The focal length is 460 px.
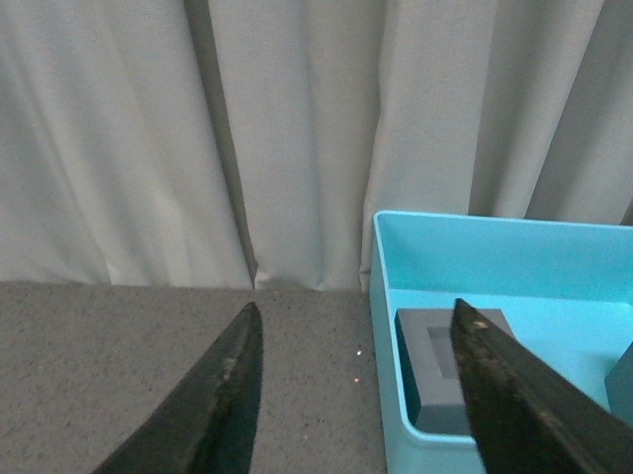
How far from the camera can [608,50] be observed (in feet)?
1.291

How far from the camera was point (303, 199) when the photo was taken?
428 mm

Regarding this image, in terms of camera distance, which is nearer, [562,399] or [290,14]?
[562,399]

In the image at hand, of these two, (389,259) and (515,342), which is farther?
(389,259)

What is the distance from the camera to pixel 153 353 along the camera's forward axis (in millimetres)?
432

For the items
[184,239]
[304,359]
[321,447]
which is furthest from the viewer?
[184,239]

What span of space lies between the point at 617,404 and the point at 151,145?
47.3cm

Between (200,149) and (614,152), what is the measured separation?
1.268 feet

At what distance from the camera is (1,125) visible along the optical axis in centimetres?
39.1

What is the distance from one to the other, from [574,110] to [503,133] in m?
0.070

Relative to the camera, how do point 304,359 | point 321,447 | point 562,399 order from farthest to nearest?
point 304,359, point 321,447, point 562,399

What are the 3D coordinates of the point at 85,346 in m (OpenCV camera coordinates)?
(-0.223, 0.106, 0.433)

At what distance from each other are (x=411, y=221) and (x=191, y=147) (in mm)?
224

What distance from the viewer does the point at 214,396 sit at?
0.231 feet

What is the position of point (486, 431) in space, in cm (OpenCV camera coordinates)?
(3.2, 3.6, 8.6)

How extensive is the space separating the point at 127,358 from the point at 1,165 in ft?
0.695

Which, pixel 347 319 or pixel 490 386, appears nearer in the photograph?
pixel 490 386

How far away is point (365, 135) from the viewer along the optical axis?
0.422 meters

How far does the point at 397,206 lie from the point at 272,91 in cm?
17.2

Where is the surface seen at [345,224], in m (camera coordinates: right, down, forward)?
(0.030, -0.013, 0.481)

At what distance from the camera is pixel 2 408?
0.375 metres

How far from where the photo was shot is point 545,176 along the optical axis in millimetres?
471

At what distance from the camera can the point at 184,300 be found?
0.491 metres
